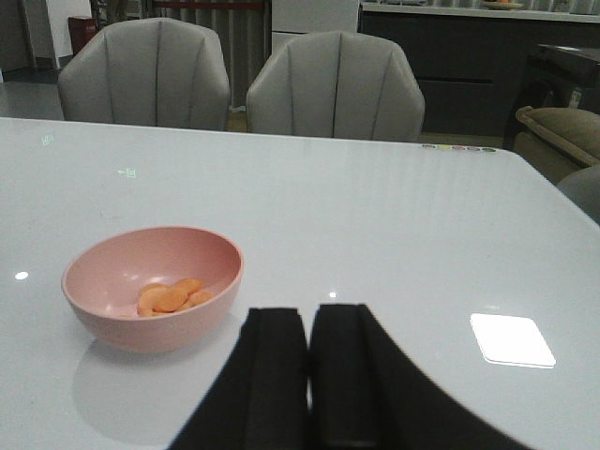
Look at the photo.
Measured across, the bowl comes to 0.12m.
